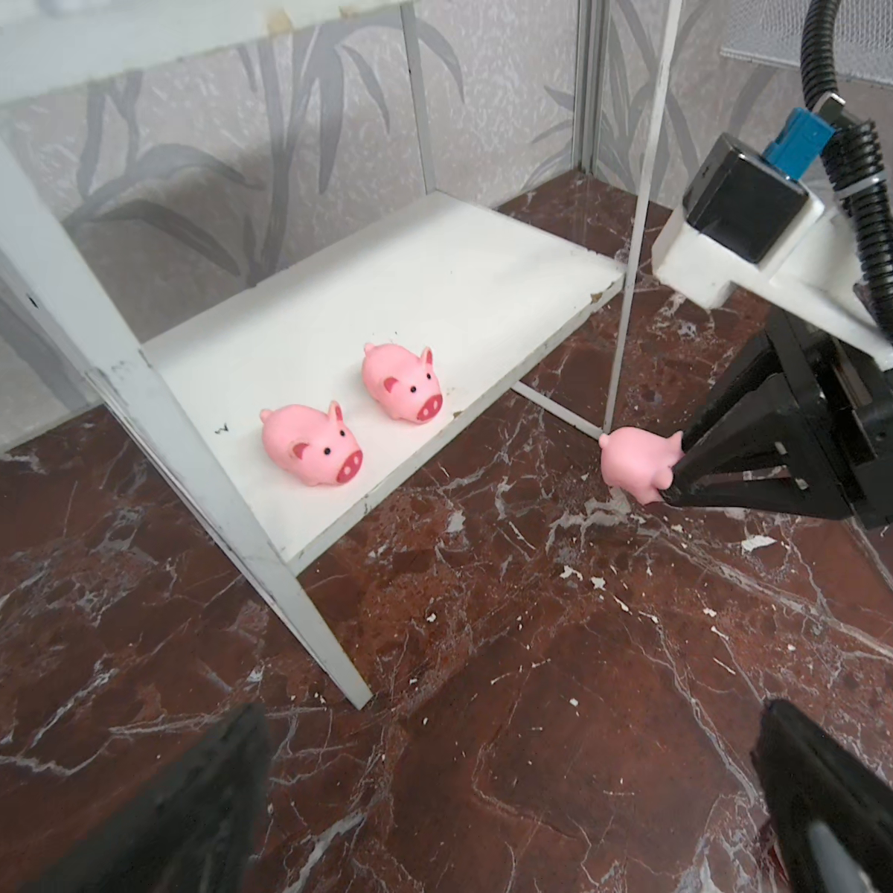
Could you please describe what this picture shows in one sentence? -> Two pink toy pigs sit on a white shelf while a black robotic gripper holds a third pink toy over a reddish-brown marbled surface.
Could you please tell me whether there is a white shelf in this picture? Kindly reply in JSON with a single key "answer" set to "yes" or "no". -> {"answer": "yes"}
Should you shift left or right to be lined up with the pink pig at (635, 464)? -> right
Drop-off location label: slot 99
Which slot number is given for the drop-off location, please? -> Slot 99
